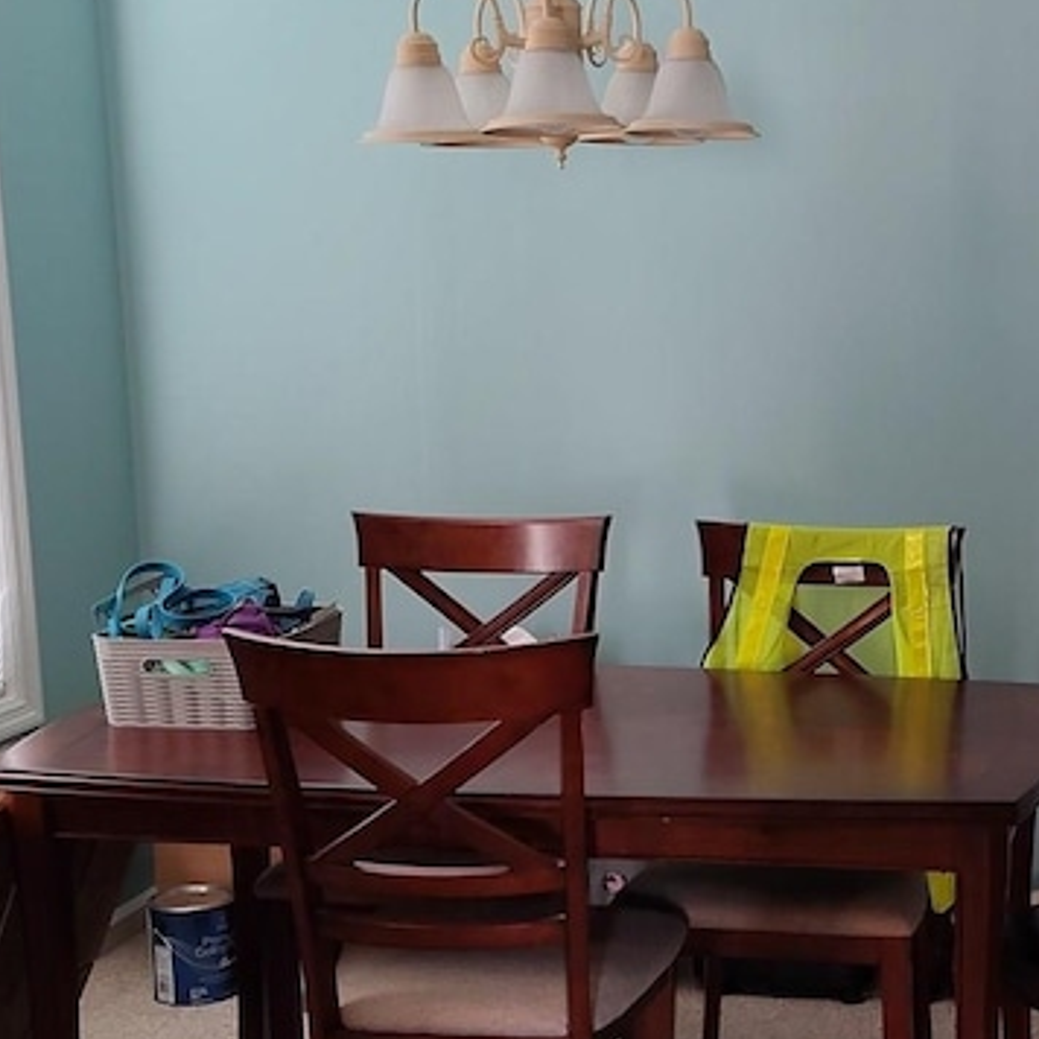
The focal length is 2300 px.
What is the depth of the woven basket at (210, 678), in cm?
342.6
